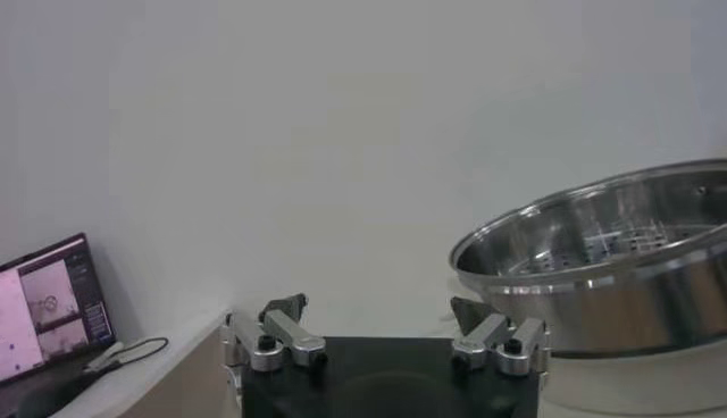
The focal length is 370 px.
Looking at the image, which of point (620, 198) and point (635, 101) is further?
point (635, 101)

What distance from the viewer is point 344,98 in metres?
0.701

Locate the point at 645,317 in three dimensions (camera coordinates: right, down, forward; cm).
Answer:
(20.1, 7.6, 26.5)

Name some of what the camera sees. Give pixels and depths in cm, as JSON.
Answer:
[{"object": "steamer", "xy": [602, 273], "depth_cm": 26.6}, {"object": "laptop", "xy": [51, 307], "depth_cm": 75.0}]

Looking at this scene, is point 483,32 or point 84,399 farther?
point 483,32

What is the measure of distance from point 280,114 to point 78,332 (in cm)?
59.3

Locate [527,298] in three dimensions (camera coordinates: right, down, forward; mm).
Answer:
(131, 71, 301)

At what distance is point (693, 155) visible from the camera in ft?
2.160

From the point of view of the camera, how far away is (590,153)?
26.50 inches

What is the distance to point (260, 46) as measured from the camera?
2.308ft

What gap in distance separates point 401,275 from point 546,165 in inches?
13.43

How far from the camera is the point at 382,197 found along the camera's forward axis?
2.362 ft

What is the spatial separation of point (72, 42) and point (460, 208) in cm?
83.3

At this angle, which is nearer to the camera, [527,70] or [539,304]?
[539,304]

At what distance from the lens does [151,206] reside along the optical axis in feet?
2.492

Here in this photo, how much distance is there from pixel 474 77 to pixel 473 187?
0.655 feet

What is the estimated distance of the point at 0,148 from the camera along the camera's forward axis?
2.531ft

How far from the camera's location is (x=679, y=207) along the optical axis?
1.404 ft
